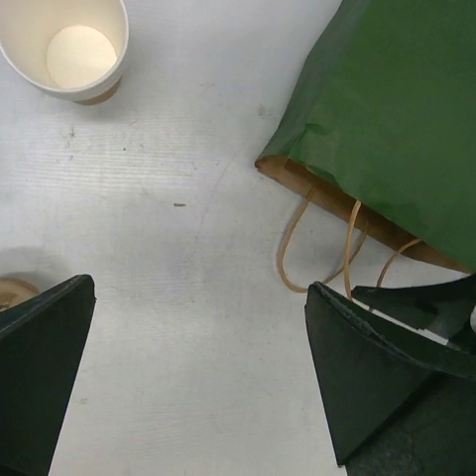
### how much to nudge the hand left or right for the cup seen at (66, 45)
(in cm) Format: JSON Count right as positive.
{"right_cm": -12.5}

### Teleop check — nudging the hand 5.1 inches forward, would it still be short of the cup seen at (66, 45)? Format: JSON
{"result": true}

